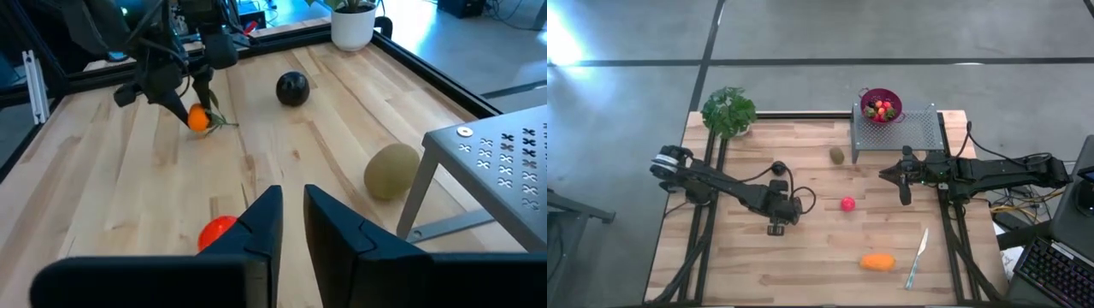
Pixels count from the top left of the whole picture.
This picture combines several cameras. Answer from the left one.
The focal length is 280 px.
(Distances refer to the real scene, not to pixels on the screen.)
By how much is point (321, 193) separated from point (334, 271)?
0.097 ft

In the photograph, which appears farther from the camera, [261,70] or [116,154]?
[261,70]

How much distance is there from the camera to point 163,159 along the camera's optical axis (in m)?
0.422

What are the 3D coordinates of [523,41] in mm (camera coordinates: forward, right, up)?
(2357, 2148, 939)

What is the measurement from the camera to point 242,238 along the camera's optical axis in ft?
0.213

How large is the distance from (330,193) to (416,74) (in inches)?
13.25

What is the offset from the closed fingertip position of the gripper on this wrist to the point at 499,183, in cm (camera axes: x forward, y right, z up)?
(5.1, 12.2, 0.0)

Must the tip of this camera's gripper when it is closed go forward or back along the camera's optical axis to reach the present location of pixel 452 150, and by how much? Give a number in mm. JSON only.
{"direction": "forward", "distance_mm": 73}

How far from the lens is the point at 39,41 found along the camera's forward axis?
0.562 m

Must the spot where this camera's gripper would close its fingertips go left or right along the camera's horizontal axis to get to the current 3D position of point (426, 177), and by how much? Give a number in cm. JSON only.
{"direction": "right", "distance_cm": 10.8}

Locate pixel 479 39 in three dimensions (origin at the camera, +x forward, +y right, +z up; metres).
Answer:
(2.496, 1.878, 1.012)

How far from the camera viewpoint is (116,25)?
0.924 ft

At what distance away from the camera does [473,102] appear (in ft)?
1.362

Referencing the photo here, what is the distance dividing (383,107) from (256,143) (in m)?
0.219

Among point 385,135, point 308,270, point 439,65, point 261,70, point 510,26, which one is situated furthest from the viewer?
point 510,26

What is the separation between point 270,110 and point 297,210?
0.216m

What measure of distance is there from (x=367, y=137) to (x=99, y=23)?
1.161ft

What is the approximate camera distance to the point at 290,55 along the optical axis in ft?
2.142

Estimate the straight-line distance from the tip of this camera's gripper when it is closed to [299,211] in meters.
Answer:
0.222

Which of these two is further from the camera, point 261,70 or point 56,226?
point 261,70

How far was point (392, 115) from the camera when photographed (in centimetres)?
43.9

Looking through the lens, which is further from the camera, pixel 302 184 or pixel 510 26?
pixel 510 26

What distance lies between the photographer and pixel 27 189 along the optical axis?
0.405 m

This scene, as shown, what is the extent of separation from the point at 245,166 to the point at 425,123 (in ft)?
0.903

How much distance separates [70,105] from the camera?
595 millimetres

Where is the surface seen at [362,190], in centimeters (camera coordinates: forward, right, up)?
(33.6, 10.8, -4.6)

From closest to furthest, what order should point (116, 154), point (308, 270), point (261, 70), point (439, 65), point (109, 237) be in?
point (308, 270)
point (109, 237)
point (116, 154)
point (261, 70)
point (439, 65)
